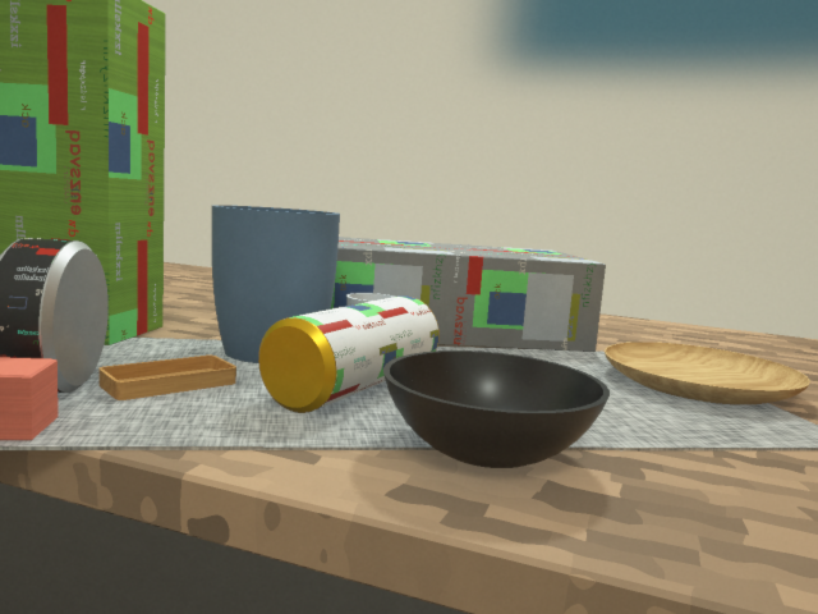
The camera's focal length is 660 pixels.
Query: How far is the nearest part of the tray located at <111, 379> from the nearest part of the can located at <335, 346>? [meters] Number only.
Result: 0.036
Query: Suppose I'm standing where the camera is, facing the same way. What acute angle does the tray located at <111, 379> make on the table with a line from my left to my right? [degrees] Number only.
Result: 41
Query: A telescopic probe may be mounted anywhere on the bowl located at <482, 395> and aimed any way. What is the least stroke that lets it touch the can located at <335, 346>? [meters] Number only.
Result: 0.028
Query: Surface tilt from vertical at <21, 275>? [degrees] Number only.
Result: 39
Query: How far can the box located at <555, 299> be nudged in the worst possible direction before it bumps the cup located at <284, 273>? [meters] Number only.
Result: 0.014
